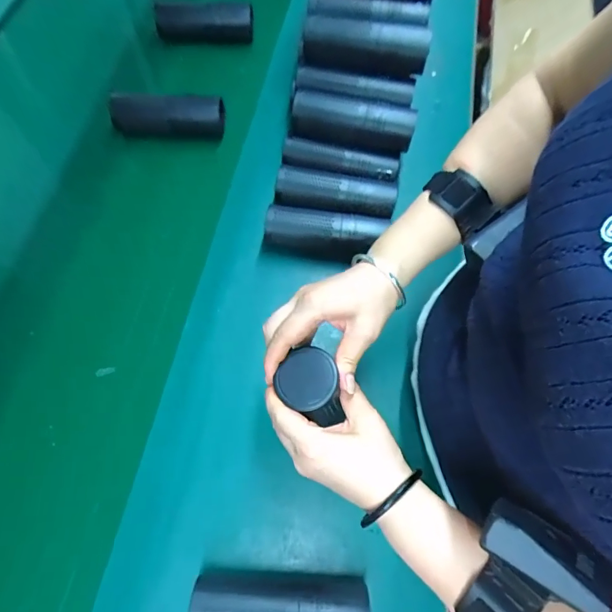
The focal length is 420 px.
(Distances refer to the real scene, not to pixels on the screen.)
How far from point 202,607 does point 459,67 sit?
1.289m

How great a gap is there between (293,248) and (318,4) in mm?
323

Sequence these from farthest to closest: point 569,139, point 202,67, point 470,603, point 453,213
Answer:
point 202,67, point 453,213, point 470,603, point 569,139

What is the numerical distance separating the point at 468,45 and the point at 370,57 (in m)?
0.744

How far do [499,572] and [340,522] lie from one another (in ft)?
0.699

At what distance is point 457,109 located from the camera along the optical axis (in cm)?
110.8

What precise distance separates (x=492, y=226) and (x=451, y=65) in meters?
0.953

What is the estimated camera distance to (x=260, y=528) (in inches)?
17.74

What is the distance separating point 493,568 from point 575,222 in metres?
0.216

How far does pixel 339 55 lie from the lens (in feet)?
1.786

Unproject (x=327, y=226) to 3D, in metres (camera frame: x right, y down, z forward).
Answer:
(0.028, -0.103, 0.539)

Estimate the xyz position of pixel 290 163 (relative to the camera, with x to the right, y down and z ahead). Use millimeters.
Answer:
(-21, -199, 582)

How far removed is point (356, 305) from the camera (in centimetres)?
33.3

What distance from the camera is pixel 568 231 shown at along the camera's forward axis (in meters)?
0.188

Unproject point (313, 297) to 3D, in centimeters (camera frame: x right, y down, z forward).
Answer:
(0.6, -0.7, 33.2)

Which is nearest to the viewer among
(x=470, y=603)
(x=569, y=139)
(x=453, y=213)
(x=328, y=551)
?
(x=569, y=139)

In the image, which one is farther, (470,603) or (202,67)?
(202,67)

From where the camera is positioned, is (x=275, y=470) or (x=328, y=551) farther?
(x=275, y=470)

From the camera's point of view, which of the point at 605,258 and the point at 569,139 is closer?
the point at 605,258

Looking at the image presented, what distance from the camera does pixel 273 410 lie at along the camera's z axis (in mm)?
335

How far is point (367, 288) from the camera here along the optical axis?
1.106ft

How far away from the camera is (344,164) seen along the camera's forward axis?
23.16 inches

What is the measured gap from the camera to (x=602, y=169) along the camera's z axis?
184mm
